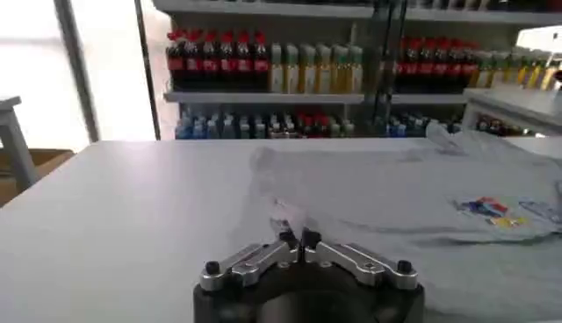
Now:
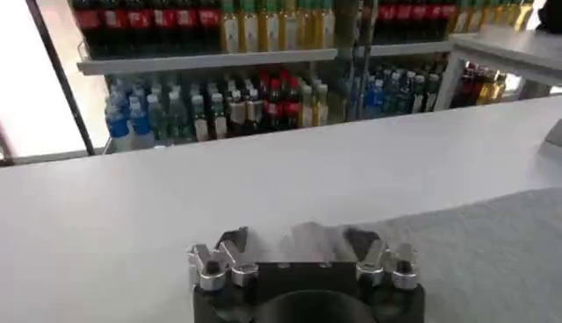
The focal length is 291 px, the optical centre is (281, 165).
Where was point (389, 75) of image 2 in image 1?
[413, 121]
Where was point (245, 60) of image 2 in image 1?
[287, 99]
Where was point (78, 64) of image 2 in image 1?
[164, 94]
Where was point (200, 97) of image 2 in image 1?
[247, 126]
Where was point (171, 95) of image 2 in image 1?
[225, 122]
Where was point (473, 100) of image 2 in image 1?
hidden
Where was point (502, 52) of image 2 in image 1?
[504, 105]
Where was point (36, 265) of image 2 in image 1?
[146, 175]
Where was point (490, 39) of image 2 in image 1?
[501, 95]
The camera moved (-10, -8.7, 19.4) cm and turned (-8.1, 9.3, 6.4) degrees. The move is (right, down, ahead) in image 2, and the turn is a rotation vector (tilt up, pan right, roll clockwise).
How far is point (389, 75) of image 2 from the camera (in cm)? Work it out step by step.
Same point in image 1: (413, 121)
Lens distortion: small
Without the rotation = (413, 121) rotated by (8.1, -9.3, -6.4) degrees = (355, 70)
Shift in x = 355 - 389 = -34 px
Pixels from centre = 355 - 281 = 74 px
Depth = (focal length * move right - pixels from centre * move ahead) / shift = (291 * (-10) - 74 * 19.4) / (-34) = (-2910 - 1435.6) / (-34) = -4345.6 / (-34) = 127.8 cm
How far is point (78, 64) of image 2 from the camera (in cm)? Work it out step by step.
Same point in image 1: (164, 94)
Lens distortion: small
Without the rotation = (164, 94) rotated by (8.1, -9.3, -6.4) degrees = (87, 58)
Shift in x = 87 - 78 = 9 px, too small to triangulate
Depth by eye ≈ 90.1 cm
